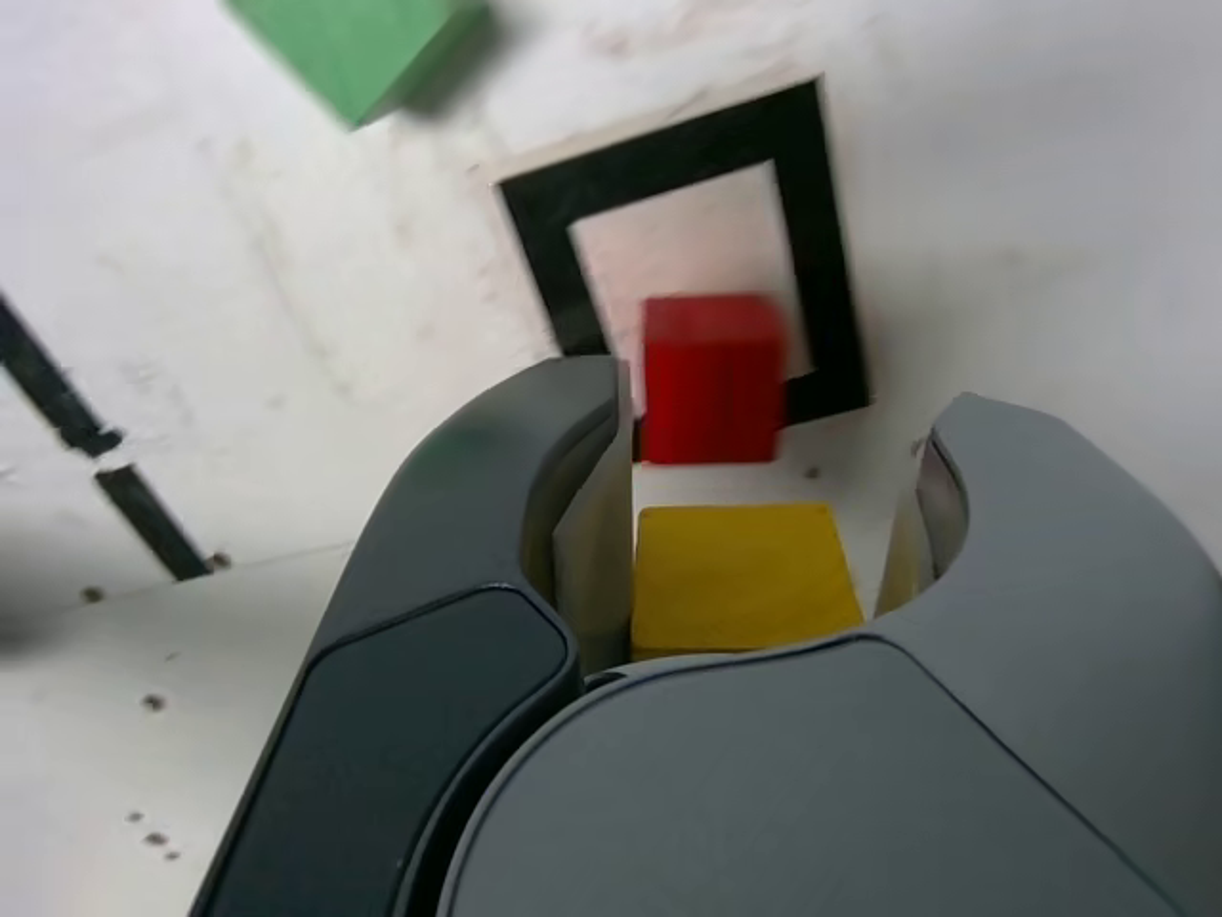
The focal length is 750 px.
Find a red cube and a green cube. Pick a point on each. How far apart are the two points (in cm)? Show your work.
Red cube: at (711, 375), depth ≈ 20.8 cm
Green cube: at (359, 42), depth ≈ 16.7 cm
Offset in the image plane ≈ 11.1 cm
Depth offset = 20.8 − 16.7 = 4.1 cm
Distance = √(offset in the image plane² + depth offset²) = √(11.1² + 4.1²) = 11.8 cm
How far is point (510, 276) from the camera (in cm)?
23.5
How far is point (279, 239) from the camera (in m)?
0.231
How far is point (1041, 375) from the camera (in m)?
0.247
